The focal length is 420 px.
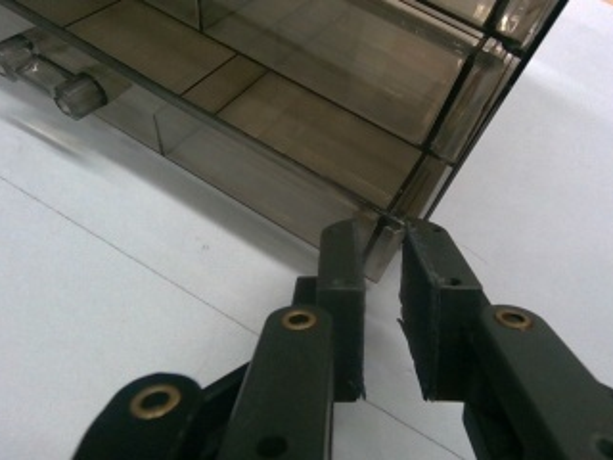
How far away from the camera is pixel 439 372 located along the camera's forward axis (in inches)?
2.74

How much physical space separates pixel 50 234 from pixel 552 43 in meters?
0.26

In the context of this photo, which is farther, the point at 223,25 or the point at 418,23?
the point at 223,25

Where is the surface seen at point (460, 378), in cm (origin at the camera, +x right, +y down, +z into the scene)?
(2.7, 2.6, 6.9)

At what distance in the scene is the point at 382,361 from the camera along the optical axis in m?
0.12

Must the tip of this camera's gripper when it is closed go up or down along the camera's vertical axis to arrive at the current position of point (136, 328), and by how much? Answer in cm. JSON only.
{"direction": "down", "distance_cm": 1.9}

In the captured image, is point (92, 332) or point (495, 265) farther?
point (495, 265)

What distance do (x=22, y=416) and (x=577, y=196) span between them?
0.19 m

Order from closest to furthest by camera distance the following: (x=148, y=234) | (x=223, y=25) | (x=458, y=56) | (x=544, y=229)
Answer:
(x=458, y=56) < (x=223, y=25) < (x=148, y=234) < (x=544, y=229)

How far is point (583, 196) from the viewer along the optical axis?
0.16 meters

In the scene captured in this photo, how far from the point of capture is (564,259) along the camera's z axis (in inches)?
5.56

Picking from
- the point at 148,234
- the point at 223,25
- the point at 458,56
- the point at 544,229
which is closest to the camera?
the point at 458,56

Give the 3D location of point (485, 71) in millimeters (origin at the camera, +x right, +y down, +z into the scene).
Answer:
(33, -29, 74)

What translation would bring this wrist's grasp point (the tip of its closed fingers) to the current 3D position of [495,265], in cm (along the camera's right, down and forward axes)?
(4.6, 0.6, 2.5)

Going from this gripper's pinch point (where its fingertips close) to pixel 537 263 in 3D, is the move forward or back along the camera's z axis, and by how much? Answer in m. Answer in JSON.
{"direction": "forward", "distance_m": 0.028}

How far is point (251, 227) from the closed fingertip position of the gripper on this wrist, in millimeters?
42

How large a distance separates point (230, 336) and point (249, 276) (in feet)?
0.06

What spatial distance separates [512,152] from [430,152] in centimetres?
10.6

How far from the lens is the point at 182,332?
0.11 meters

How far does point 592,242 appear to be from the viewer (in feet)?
0.48

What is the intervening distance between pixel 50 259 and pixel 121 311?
2.6cm

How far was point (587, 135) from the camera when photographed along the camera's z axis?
7.14 inches

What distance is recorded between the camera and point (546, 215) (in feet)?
0.50

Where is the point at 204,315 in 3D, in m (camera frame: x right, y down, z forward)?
(-0.028, 0.023, 0.116)

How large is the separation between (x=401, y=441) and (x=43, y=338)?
94mm

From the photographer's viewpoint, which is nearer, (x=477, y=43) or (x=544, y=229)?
(x=477, y=43)

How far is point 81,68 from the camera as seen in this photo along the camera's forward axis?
4.26 inches
